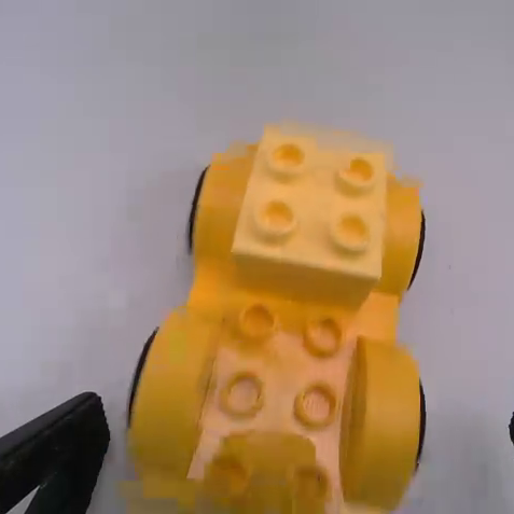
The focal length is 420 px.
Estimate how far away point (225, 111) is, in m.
0.16
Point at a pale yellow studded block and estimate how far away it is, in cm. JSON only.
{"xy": [309, 234], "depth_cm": 9.1}
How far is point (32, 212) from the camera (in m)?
0.13
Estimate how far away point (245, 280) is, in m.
0.10
